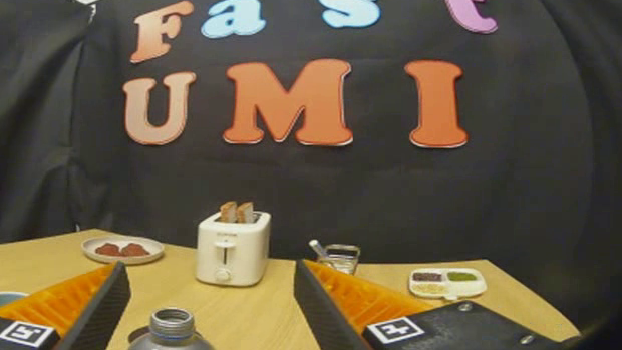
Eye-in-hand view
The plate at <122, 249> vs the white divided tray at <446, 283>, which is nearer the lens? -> The white divided tray.
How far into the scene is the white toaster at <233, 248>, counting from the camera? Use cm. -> 57.7 centimetres.
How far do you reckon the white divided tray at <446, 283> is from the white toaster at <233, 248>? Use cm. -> 44.5 centimetres.
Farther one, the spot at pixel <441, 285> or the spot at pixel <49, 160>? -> The spot at pixel <49, 160>.
